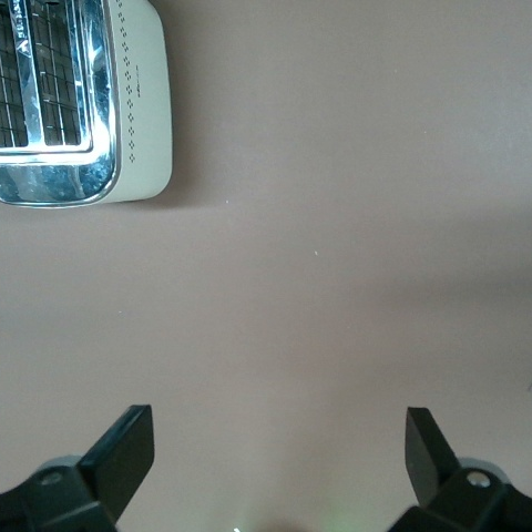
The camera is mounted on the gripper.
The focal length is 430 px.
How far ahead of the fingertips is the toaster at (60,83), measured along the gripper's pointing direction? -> roughly 271 mm
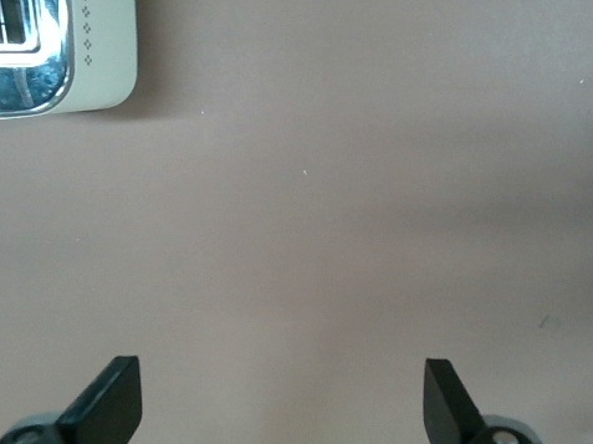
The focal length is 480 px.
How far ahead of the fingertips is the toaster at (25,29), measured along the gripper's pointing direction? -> roughly 239 mm
